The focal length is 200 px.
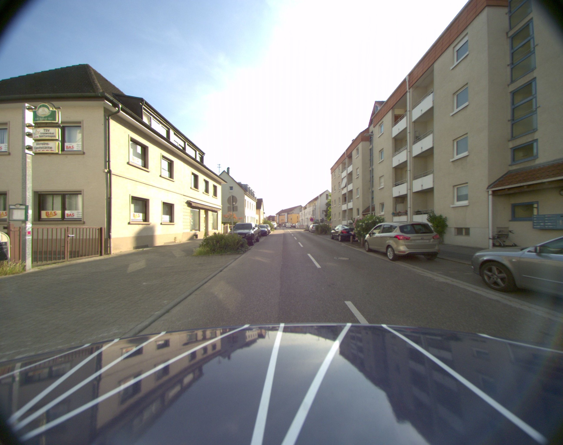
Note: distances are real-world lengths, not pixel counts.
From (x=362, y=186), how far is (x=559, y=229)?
60.8 feet

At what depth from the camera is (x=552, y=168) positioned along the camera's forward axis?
8.15 m

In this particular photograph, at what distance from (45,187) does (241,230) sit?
31.9 ft

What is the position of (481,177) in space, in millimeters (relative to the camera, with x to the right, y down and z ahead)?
(10179, -2395, 10098)

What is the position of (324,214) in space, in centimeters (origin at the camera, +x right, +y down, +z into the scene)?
(1478, -361, 6980)

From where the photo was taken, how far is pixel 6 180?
9.12 m

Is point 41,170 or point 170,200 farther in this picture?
point 170,200

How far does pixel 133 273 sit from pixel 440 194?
16.8 meters

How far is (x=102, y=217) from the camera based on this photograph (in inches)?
356

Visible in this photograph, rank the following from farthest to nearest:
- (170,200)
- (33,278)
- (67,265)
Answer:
(170,200) → (67,265) → (33,278)

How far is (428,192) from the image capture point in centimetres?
1475

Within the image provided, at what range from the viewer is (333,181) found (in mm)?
40775

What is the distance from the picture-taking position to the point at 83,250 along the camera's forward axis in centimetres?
902

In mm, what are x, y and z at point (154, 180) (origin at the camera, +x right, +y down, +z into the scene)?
(-8124, -2787, 12550)

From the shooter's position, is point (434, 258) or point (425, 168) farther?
point (425, 168)

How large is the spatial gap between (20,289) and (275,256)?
26.3ft

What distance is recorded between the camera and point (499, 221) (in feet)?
32.0

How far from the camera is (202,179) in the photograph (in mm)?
19723

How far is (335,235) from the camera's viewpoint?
17.5 metres

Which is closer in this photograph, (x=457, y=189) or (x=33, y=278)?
(x=33, y=278)

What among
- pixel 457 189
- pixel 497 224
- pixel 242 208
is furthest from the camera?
pixel 242 208

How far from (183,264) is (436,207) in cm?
1535

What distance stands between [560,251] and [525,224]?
8.67 m
